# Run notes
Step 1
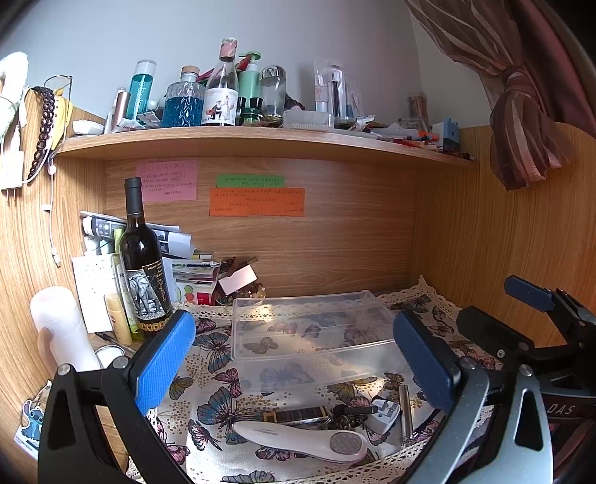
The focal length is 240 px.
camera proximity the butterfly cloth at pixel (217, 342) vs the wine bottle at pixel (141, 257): the wine bottle
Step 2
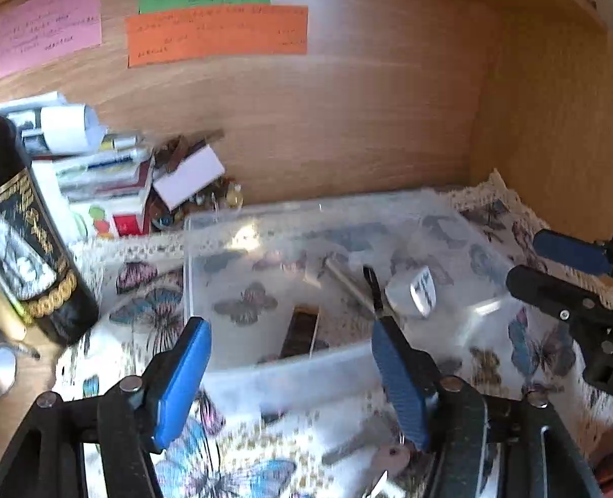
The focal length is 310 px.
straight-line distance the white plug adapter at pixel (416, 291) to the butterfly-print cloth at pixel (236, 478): 0.20 m
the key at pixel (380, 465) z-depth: 0.17 m
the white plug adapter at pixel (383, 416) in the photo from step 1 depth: 0.21 m
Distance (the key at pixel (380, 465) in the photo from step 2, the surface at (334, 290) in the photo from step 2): 0.17 m
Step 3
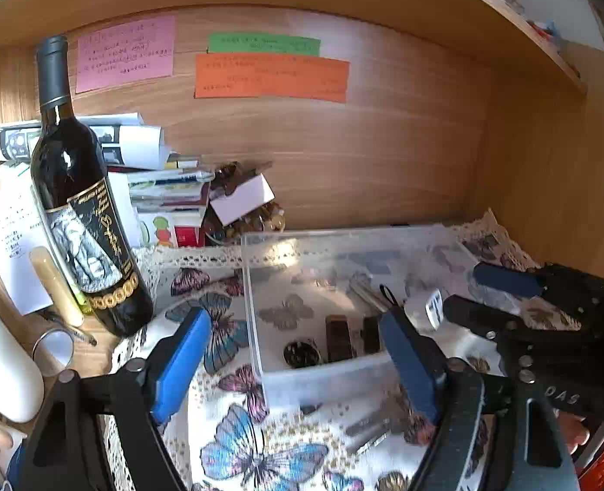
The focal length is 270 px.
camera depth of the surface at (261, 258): 0.32 m
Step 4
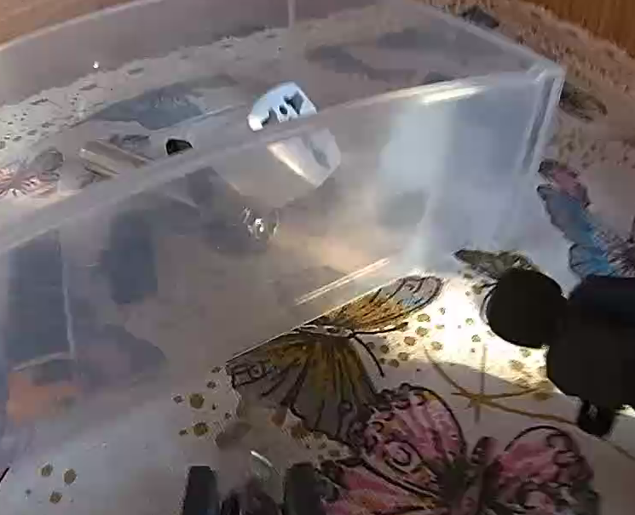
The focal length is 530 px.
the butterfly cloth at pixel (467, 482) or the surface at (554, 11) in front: the butterfly cloth at pixel (467, 482)
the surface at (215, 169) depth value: 0.11 m
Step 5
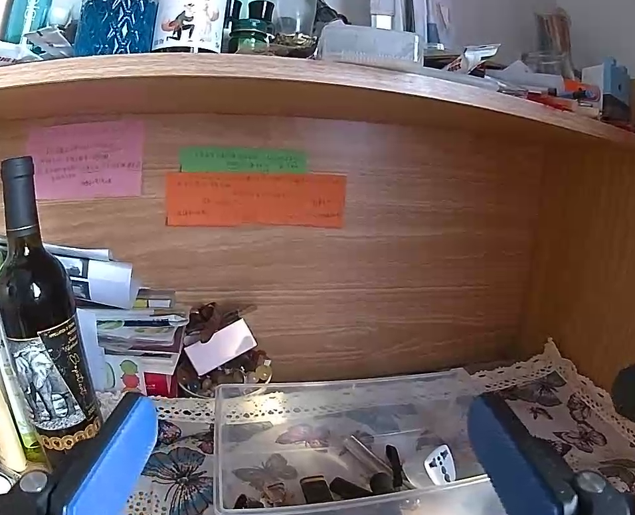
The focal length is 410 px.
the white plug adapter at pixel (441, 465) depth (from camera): 0.31 m
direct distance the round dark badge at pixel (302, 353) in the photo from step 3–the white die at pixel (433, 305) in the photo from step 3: 0.14 m
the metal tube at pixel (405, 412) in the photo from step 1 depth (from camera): 0.23 m
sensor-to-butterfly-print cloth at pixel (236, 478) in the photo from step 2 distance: 0.16 m
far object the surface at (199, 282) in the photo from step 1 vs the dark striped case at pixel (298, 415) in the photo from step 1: the surface at (199, 282) in the photo from step 1
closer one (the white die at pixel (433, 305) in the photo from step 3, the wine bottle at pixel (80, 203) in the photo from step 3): the wine bottle
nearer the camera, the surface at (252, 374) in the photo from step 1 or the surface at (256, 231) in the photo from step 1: the surface at (252, 374) in the photo from step 1
